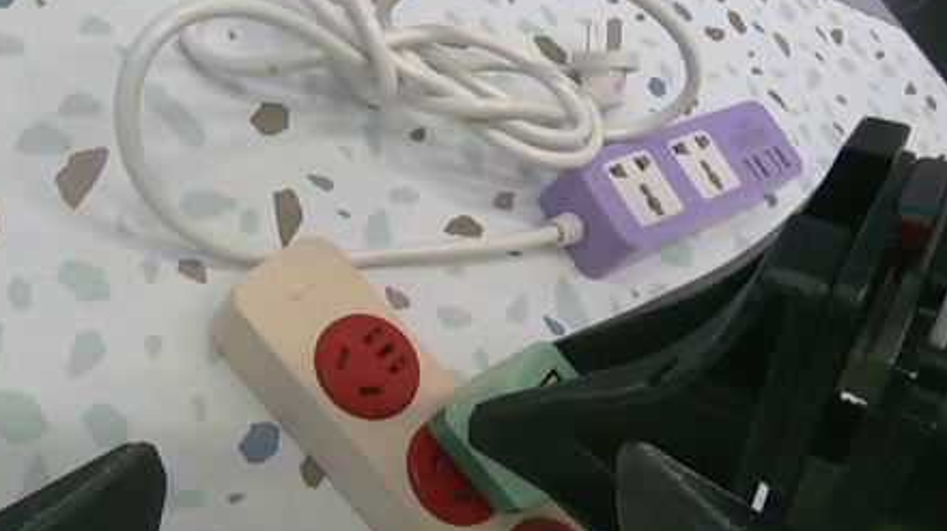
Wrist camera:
[request] Sweeping your eyes across this photo in one direction, from which side, left or right, should you start so that the beige power strip near (298, 295) is seen before the purple power strip near (661, 188)?
(A) left
(B) right
[reply] A
[request] If the picture were mirrored top-to-bottom, would the purple power strip near (661, 188) then sit nearer the bottom edge than the beige power strip near (298, 295)?
(A) no
(B) yes
[reply] B
[request] When pixel columns are numbered from the right, which object has the smaller column index, the beige power strip near (298, 295) or the purple power strip near (661, 188)?
(A) the beige power strip
(B) the purple power strip
[reply] B
